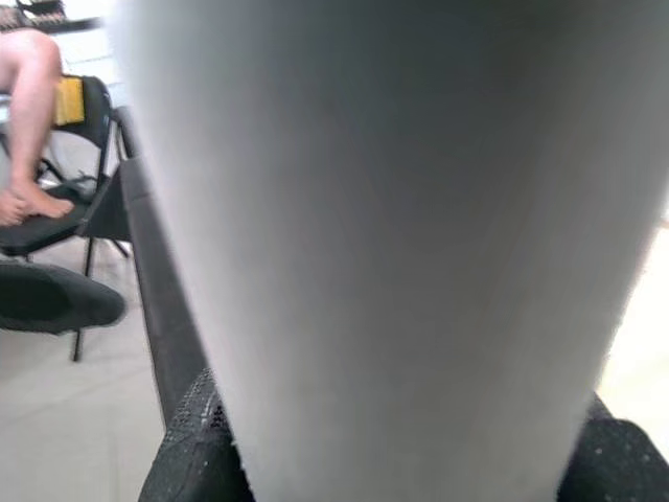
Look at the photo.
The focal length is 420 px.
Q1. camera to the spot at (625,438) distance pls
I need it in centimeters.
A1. 6.2 cm

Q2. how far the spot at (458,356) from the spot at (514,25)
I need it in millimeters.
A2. 33 mm

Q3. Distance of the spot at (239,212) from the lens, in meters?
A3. 0.046 m

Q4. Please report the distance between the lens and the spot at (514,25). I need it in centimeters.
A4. 3.4 cm

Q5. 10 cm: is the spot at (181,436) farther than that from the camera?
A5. No

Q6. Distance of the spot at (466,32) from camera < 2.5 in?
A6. Yes

